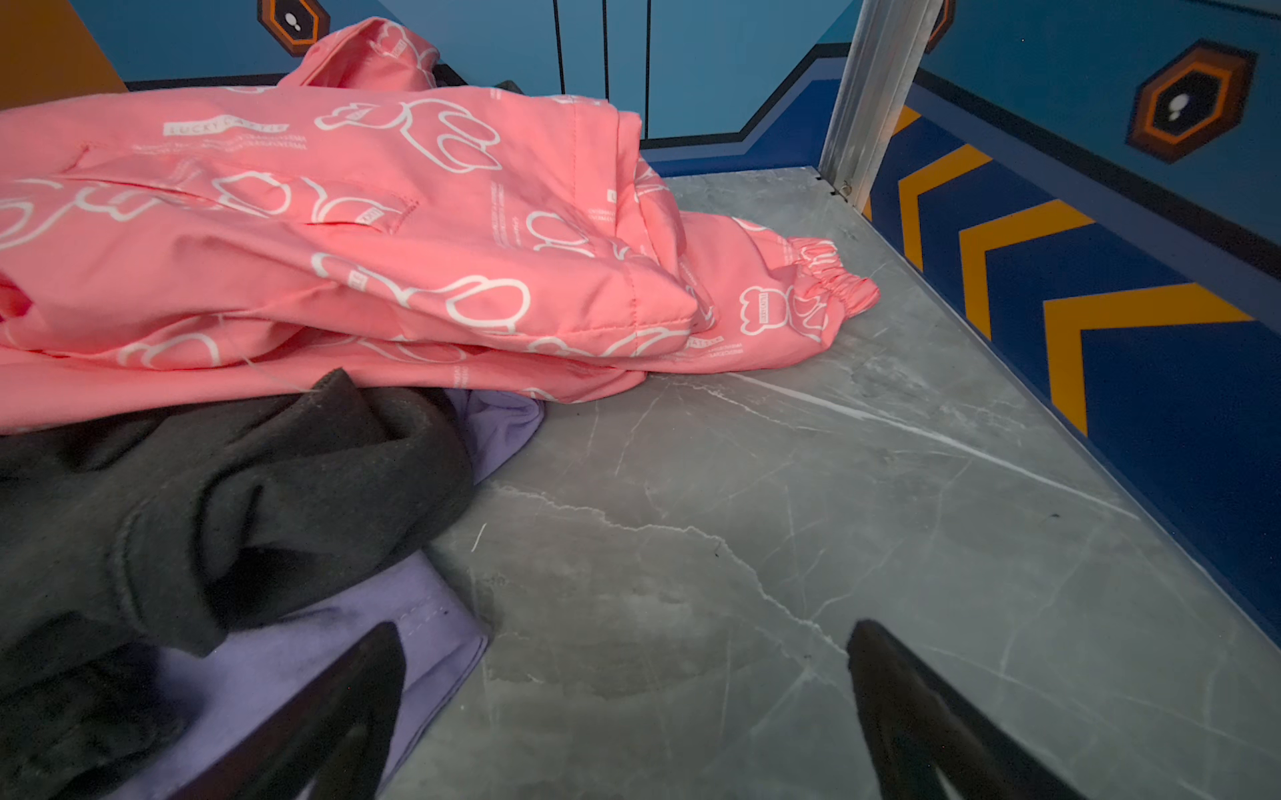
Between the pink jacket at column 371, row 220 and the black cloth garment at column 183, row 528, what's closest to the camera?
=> black cloth garment
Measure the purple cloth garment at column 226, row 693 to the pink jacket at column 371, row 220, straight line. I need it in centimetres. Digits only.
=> 15.1
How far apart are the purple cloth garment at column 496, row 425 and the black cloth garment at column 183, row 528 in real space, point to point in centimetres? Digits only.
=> 10.8
